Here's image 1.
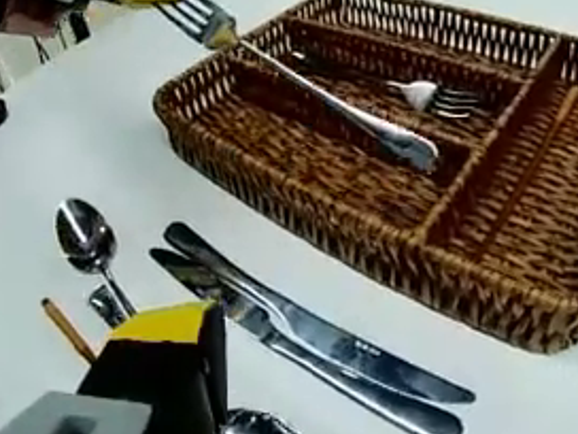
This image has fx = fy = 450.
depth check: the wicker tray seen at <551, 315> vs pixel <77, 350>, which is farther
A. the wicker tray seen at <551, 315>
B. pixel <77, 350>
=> B
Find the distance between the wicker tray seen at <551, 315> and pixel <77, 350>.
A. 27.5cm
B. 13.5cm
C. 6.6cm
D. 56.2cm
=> A
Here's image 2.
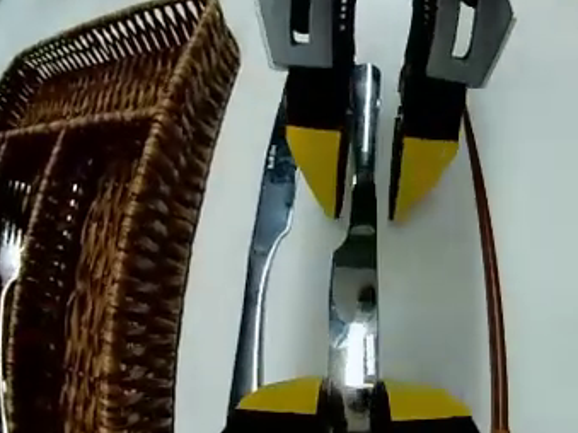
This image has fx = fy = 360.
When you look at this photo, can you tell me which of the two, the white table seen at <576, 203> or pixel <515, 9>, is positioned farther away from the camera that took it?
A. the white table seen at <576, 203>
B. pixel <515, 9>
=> B
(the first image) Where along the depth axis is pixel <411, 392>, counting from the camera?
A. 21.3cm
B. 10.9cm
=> A
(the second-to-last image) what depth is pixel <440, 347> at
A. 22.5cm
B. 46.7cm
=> A
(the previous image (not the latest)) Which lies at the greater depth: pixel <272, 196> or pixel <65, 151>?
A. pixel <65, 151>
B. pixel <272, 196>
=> A
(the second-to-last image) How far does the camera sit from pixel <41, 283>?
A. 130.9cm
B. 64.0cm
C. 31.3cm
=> C
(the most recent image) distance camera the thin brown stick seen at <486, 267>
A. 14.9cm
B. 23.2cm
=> A
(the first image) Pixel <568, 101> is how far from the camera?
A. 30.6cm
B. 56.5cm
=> A
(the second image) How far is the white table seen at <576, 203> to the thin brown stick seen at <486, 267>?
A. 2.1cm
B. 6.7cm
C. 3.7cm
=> B
